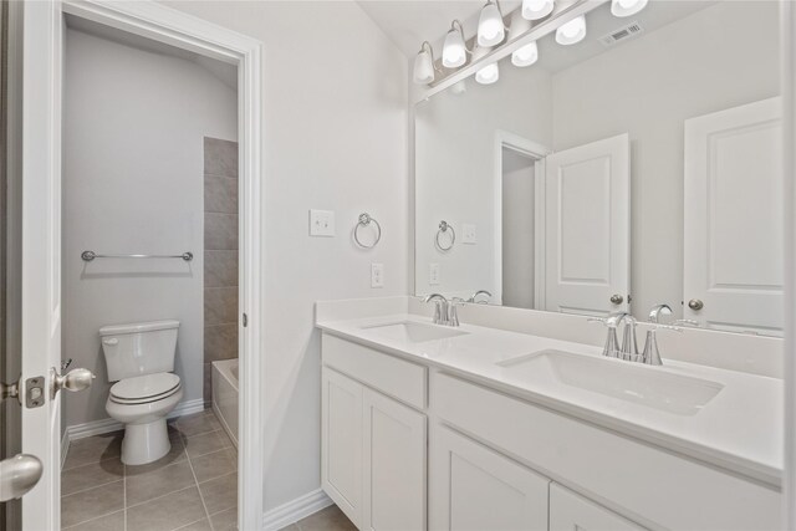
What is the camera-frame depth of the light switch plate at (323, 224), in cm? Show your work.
Edge pixels: (321, 209), (321, 237)
Actual size parallel to the image plane ≈ 11.9 cm
Size in the image = 237 − 209 = 28 px
Focal length ≈ 380 px
Distance from the camera = focal length × actual size ÷ size in the image = 380 × 11.9 ÷ 28 = 161.5 cm
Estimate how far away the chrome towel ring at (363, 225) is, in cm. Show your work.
Edge pixels: (367, 212), (367, 250)
Actual size parallel to the image plane ≈ 17.8 cm
Size in the image = 250 − 212 = 38 px
Distance from the camera = focal length × actual size ÷ size in the image = 380 × 17.8 ÷ 38 = 178.0 cm
